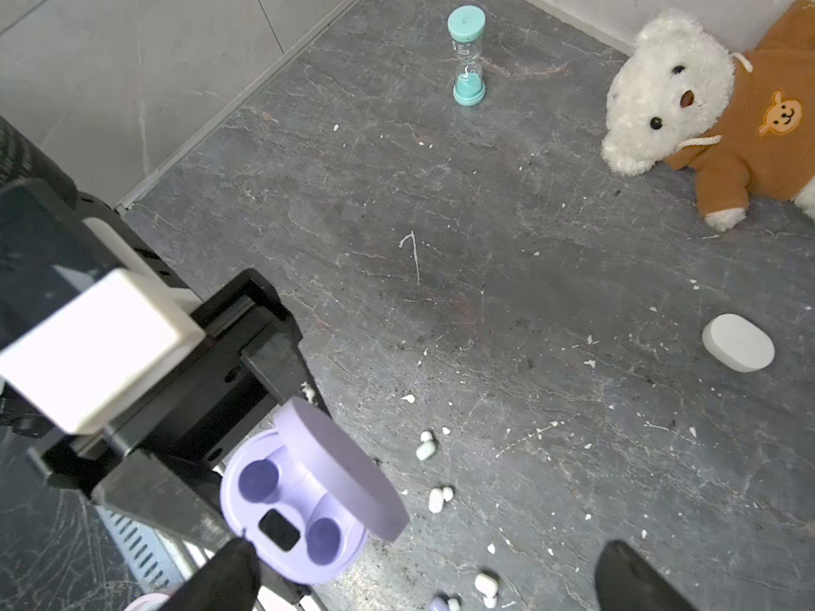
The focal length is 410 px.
### gripper to the lilac charging case @ (305,495): go left or go right?
[A] right
[B] left
[B]

